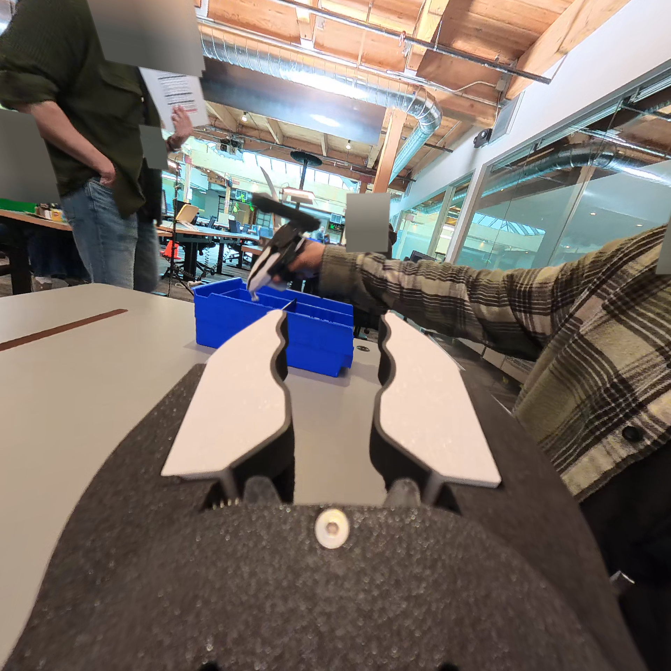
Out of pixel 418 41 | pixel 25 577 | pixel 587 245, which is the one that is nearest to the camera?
pixel 25 577

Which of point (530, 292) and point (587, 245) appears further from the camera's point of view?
point (587, 245)

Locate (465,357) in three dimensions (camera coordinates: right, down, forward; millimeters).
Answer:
(1661, 279, 3593)

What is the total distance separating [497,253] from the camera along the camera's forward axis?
3.756 metres

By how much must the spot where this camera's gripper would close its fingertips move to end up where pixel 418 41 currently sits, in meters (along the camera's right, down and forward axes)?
(0.768, -2.708, 2.458)

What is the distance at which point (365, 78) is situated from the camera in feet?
10.178

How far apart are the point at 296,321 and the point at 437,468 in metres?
0.423

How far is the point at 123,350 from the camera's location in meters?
0.432

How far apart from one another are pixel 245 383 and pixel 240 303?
1.360ft

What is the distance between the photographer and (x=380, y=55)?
331.2 centimetres

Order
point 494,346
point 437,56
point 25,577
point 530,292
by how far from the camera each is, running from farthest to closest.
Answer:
point 437,56, point 494,346, point 530,292, point 25,577

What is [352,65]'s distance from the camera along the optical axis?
10.020 feet

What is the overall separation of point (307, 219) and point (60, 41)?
90.9 centimetres

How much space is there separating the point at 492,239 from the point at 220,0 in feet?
14.101

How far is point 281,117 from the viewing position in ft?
12.431

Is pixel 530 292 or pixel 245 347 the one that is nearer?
pixel 245 347

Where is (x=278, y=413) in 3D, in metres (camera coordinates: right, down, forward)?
(-0.015, 0.021, 0.075)

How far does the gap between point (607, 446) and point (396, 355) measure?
0.849 ft

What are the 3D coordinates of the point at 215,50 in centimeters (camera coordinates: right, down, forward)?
(-131.4, -312.6, 309.1)

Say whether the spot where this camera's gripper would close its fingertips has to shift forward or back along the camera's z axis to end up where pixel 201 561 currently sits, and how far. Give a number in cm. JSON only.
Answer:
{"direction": "back", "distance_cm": 9.8}

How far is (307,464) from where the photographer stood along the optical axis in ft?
0.976

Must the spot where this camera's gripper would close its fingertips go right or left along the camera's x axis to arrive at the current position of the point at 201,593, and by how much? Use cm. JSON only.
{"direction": "left", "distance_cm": 1.9}

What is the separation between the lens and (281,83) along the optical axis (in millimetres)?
3554

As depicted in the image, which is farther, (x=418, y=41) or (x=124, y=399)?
(x=418, y=41)

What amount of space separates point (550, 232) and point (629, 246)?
11.904ft

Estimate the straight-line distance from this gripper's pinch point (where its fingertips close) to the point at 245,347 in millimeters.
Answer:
56

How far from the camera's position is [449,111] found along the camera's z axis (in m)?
3.486
